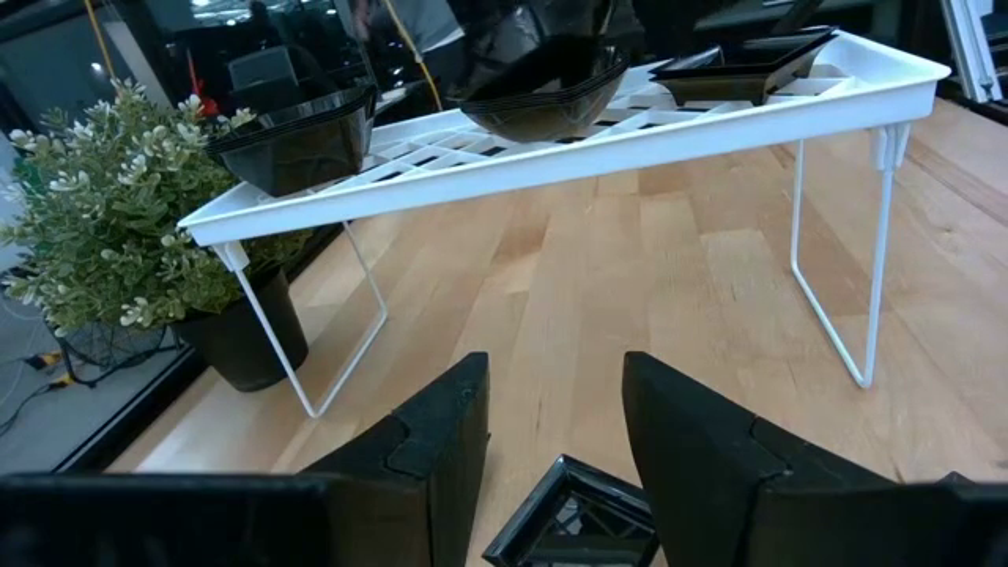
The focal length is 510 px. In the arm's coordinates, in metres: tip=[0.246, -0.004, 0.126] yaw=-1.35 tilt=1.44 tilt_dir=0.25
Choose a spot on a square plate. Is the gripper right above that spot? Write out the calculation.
Square plate: at (575, 514)
Going straight down, the gripper lands: below the image
Error right in the image ≈ -0.009 m
Error up in the image ≈ 0.072 m
Image right, in the arm's axes = (cos(yaw), sin(yaw)) = (cos(-1.35), sin(-1.35)) = (0.219, -0.976)
Image up, in the arm's axes = (-sin(yaw), cos(yaw)) = (0.976, 0.219)
Move = error right * image right + error up * image up = -0.009 * (0.219, -0.976) + 0.072 * (0.976, 0.219) = (0.068, 0.025) m
Target = tip + move = (0.246, -0.004) + (0.068, 0.025) = (0.314, 0.021) m
Distance to move = sqrt(0.068^2 + 0.025^2) = 0.072 m
Lined up (within 0.02 m)? 0.072 >= 0.02, so no
